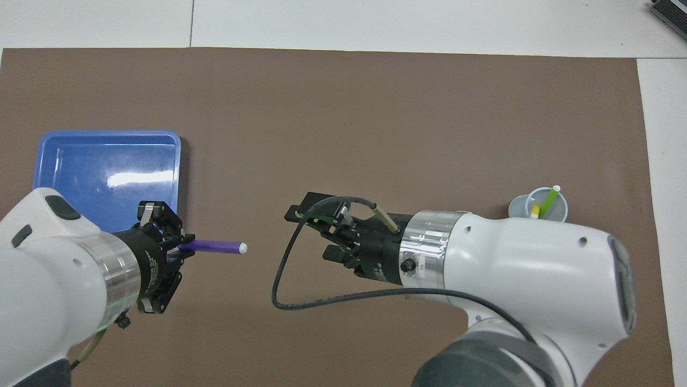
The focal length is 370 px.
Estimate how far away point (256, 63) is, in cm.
92.7
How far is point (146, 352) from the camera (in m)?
0.818
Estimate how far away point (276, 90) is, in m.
0.924
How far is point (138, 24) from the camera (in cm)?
93.9
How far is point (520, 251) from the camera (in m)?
0.292
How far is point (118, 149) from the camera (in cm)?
88.9
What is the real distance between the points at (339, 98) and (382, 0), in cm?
29.1
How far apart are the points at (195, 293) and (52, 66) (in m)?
0.681
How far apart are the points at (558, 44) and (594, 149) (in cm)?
28.3
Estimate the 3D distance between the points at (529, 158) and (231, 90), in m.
0.756
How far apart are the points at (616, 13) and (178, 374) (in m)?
1.394
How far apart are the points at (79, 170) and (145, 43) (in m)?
0.355
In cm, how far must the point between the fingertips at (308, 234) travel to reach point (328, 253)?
4.5
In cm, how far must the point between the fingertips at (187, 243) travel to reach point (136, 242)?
16.2
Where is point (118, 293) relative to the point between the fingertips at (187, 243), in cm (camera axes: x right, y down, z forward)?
3.6, 1.1, -21.7
